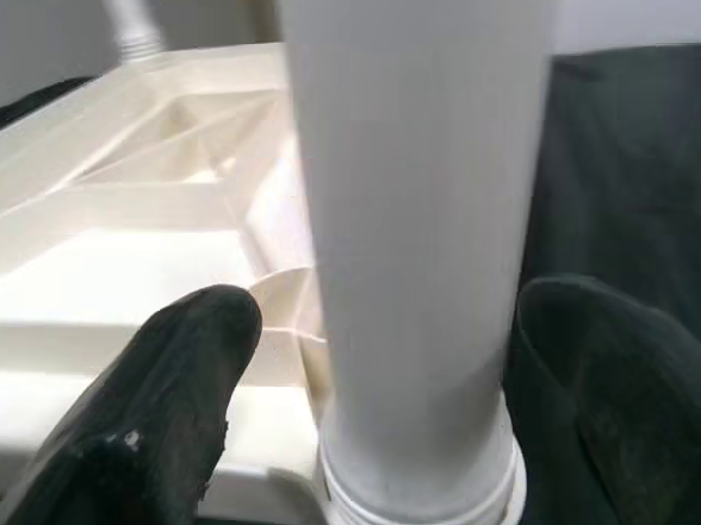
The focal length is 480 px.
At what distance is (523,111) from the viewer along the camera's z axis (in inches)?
2.47

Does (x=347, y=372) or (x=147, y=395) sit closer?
(x=147, y=395)

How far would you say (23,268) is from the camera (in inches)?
8.71

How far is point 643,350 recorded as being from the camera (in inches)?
2.69

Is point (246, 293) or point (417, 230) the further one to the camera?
point (246, 293)

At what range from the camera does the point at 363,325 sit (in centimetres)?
7.6

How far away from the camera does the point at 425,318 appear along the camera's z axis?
0.070 m

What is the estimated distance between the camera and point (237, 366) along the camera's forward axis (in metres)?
0.088

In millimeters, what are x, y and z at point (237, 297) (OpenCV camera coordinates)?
(-22, 7, 94)

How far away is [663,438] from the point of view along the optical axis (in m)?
0.062

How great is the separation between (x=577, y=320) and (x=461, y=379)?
22 millimetres

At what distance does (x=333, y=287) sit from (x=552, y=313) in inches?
1.62

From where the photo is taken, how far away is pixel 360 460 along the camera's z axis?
9.4 cm

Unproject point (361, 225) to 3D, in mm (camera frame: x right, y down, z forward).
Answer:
(1, -5, 64)

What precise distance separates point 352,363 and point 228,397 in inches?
0.85

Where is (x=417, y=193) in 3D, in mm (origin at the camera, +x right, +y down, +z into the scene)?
(8, -8, 59)

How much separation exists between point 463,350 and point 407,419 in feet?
0.060

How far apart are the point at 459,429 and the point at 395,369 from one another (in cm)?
1.8

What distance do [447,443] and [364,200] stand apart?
0.052m

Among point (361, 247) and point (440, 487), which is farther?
point (440, 487)

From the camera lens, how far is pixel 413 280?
66mm
